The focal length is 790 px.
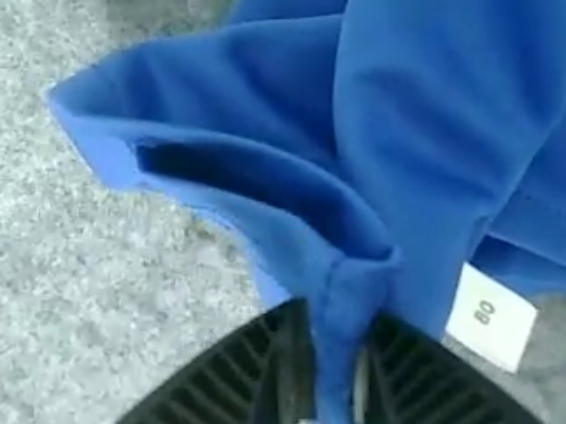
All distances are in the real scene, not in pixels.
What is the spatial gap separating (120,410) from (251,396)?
0.136 m

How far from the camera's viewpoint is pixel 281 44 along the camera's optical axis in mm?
152

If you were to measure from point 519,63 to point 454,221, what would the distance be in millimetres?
32

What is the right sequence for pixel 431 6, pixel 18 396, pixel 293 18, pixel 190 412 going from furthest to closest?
pixel 18 396, pixel 293 18, pixel 431 6, pixel 190 412

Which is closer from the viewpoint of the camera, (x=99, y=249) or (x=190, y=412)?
(x=190, y=412)

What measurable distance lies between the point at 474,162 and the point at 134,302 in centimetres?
11.2

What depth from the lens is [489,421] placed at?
98 millimetres

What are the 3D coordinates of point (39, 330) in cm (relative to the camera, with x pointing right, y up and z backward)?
(-6.6, -3.2, -22.8)

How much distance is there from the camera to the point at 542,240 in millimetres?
163

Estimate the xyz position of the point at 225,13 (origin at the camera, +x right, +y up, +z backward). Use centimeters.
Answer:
(-1.4, 4.8, -19.2)

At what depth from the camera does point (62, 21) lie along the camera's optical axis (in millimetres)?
199

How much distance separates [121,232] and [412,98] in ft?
0.335

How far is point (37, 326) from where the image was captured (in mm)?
228

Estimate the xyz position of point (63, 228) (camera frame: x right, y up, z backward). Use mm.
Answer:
(-57, -4, -217)

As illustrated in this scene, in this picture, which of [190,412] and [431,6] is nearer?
[190,412]

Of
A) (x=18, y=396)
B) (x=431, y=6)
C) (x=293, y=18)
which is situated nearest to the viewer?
(x=431, y=6)

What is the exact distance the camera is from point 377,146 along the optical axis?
13.9 centimetres

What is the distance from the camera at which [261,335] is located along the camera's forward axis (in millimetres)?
123

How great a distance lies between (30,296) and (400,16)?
0.136 metres

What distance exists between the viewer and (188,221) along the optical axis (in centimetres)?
21.1

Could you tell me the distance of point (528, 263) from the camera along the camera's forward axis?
0.167 m

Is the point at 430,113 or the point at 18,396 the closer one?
the point at 430,113

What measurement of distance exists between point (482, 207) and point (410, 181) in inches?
0.62
